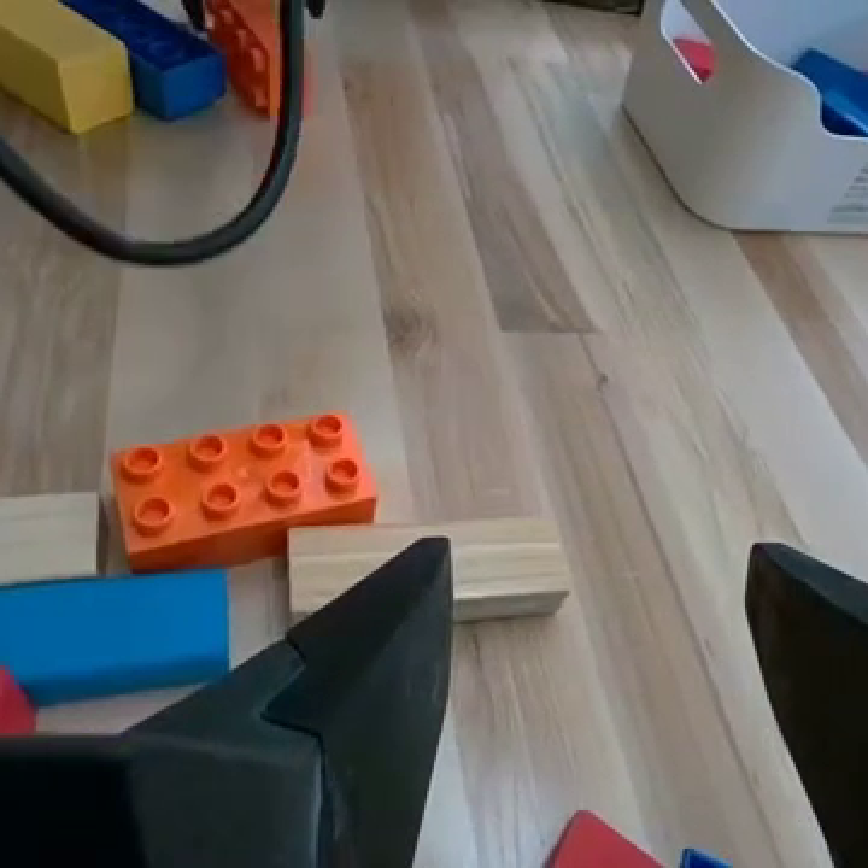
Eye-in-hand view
If you read the photo like a line of Hebrew text, does the orange block near (218, 490) come after or before the middle?
After
Of the statements the yellow block near (30, 44) is nearer or the blue block near (95, 637) is nearer, regarding closeness to the lens, which one holds?
The blue block is nearer
If the items were listed from top to bottom as they appear in the image, would the yellow block near (30, 44) come before the blue block near (95, 637)?
Yes
Put a dot at the midpoint of the orange block near (218, 490) and the yellow block near (30, 44): is the orange block near (218, 490) to the dot's right or left?
Right
Of the two sideways gaps around the blue block near (95, 637), is the gap to the left border the larger one?
No
